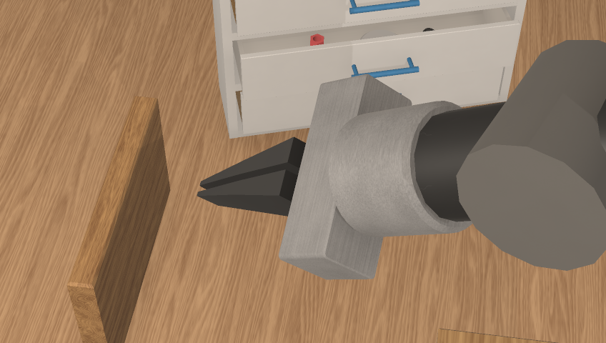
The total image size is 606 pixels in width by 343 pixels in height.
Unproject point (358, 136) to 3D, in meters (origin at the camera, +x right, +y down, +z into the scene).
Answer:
(0.029, -0.019, 0.566)

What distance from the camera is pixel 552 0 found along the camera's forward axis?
2.403 metres

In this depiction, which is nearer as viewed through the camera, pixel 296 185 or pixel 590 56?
pixel 590 56

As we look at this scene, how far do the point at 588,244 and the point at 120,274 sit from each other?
132.4 cm

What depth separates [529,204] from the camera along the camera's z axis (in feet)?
1.571

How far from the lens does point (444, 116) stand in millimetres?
539

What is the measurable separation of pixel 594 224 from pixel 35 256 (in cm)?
158.6

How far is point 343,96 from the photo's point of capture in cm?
61.1

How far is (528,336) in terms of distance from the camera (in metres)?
1.814

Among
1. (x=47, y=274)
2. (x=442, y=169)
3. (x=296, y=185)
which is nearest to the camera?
(x=442, y=169)

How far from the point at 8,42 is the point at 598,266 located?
4.249 feet

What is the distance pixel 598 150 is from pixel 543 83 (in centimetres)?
4.5

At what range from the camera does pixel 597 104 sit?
1.552 ft

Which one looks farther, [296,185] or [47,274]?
[47,274]

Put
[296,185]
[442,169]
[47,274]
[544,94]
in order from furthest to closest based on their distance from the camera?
[47,274] → [296,185] → [442,169] → [544,94]

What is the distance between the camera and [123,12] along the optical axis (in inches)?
93.43

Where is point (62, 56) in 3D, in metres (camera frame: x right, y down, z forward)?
(-0.506, -0.243, 2.278)

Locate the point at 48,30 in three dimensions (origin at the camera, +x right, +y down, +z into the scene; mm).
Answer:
(-548, -304, 2333)

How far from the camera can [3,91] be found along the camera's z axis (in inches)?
86.86

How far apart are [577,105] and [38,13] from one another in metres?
2.048

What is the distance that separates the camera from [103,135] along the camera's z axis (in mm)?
2125

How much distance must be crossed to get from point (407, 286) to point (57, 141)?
0.747 metres
